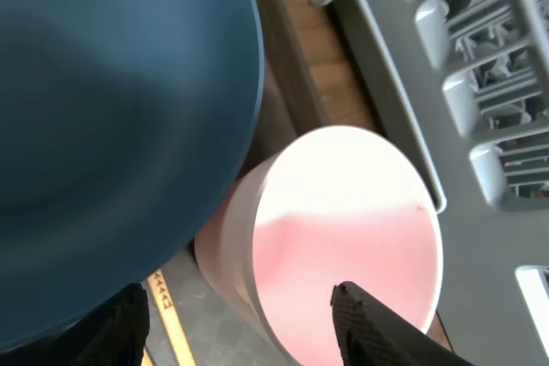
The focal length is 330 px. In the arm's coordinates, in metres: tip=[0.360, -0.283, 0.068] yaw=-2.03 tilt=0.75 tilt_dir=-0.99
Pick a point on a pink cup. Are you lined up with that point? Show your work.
Pink cup: at (322, 222)
Spot straight below the gripper: (234, 300)
Error right in the picture ≈ 0.056 m
Error up in the picture ≈ 0.026 m
Picture right, in the arm's axes = (cos(yaw), sin(yaw)) = (cos(-2.03), sin(-2.03)) = (-0.443, -0.896)
Picture up, in the arm's axes = (-sin(yaw), cos(yaw)) = (0.896, -0.443)
Move = error right × picture right + error up × picture up = 0.056 × (-0.443, -0.896) + 0.026 × (0.896, -0.443) = (-0.002, -0.062) m
Target = tip + move = (0.360, -0.283) + (-0.002, -0.062) = (0.358, -0.345) m
Length of the move = √((-0.002)² + (-0.062)²) = 0.062 m
Lined up (within 0.02 m)? 0.062 ≥ 0.02, so no
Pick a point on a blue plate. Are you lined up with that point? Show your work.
Blue plate: at (85, 98)
Spot straight below the gripper: (234, 300)
Error right in the picture ≈ -0.044 m
Error up in the picture ≈ 0.081 m
Picture right, in the arm's axes = (cos(yaw), sin(yaw)) = (cos(-2.03), sin(-2.03)) = (-0.443, -0.896)
Picture up, in the arm's axes = (-sin(yaw), cos(yaw)) = (0.896, -0.443)
Move = error right × picture right + error up × picture up = -0.044 × (-0.443, -0.896) + 0.081 × (0.896, -0.443) = (0.092, 0.004) m
Target = tip + move = (0.360, -0.283) + (0.092, 0.004) = (0.452, -0.279) m
Length of the move = √(0.092² + 0.004²) = 0.092 m
Lined up (within 0.02 m)? 0.092 ≥ 0.02, so no
